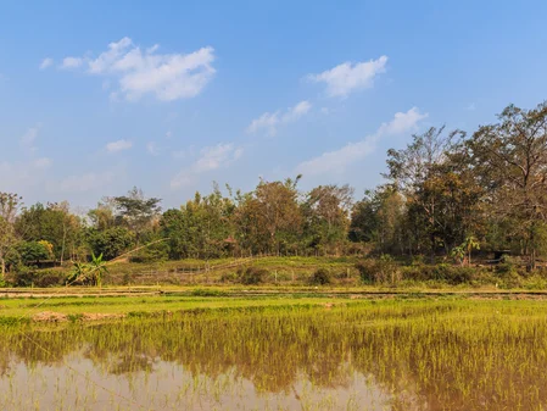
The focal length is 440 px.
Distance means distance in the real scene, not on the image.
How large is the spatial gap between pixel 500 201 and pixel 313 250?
23.4m

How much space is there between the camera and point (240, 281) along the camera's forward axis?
3238 centimetres

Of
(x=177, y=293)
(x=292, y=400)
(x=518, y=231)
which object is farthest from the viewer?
(x=518, y=231)

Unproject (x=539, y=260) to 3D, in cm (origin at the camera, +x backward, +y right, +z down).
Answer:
(-3628, 2289, 474)

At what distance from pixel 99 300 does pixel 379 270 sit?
56.5 feet

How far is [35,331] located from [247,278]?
19099mm

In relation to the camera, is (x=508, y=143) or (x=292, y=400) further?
(x=508, y=143)

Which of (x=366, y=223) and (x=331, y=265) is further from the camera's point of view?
(x=366, y=223)

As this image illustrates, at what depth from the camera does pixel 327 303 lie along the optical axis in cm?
1949

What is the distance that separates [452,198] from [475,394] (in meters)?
32.8

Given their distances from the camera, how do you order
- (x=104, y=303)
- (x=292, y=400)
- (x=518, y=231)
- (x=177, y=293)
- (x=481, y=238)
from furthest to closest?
(x=481, y=238) > (x=518, y=231) > (x=177, y=293) > (x=104, y=303) > (x=292, y=400)

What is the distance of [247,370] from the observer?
852cm

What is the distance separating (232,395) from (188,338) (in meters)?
5.41

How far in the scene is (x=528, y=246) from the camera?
3384 centimetres

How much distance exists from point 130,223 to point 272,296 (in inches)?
2023

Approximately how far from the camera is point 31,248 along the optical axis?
46.3 meters

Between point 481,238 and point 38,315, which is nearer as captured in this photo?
point 38,315

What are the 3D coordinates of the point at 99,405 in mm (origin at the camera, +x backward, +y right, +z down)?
(-6677, -2574, 2968)

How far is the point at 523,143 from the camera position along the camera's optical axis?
3357 centimetres

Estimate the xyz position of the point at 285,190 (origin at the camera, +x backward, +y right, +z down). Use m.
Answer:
(-55.02, 1.58, -1.82)

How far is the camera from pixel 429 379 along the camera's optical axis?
24.5ft

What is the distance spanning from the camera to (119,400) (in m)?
6.88

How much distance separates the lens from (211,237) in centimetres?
4448
